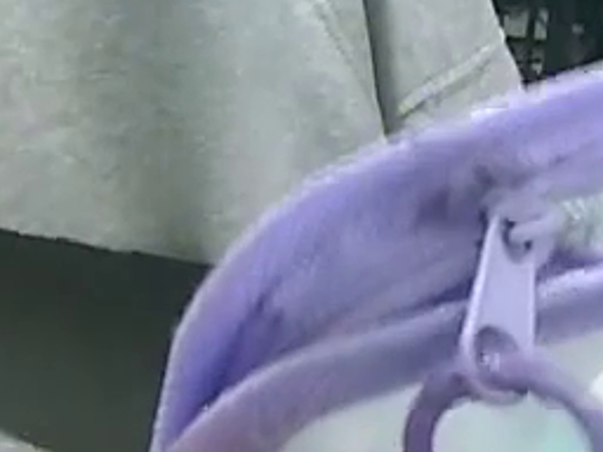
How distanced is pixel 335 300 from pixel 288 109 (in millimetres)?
375

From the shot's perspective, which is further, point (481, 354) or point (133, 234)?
point (133, 234)

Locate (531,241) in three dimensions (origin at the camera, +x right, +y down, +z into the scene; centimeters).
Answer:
(2.9, 0.2, 13.5)

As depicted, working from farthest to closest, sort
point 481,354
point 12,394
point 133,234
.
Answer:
point 133,234, point 12,394, point 481,354

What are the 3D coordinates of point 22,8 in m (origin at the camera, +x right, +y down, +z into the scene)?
(-0.123, -0.097, 0.518)

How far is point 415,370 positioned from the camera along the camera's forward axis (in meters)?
0.136

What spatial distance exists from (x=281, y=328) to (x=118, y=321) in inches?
12.49

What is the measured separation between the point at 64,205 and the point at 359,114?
0.155 meters

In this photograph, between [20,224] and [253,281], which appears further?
[20,224]

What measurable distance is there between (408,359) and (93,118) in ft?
1.380

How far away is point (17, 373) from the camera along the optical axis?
419 mm

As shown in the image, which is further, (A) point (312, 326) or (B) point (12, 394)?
(B) point (12, 394)

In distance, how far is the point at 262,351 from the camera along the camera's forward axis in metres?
0.145

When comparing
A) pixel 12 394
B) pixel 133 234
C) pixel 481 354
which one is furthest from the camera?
pixel 133 234

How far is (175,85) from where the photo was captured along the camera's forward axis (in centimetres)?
52.6

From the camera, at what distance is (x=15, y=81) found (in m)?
0.533

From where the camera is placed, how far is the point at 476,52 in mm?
517

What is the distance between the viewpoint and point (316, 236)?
0.462 ft

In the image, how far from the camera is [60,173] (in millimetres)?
546

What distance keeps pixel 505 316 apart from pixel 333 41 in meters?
0.388

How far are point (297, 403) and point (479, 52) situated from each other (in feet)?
1.326

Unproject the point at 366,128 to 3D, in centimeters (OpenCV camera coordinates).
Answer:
(3.1, -4.6, 51.0)

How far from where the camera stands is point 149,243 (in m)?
0.551
